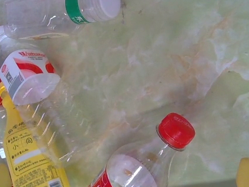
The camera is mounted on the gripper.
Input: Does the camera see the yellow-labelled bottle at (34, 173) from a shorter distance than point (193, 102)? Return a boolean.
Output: False
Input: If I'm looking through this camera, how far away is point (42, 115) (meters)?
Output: 0.306 meters
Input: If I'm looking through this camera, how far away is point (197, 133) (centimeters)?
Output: 23.3 centimeters
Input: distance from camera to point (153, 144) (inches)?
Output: 9.9 inches
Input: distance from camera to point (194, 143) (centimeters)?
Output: 23.5 centimeters
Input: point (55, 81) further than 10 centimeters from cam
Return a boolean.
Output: True
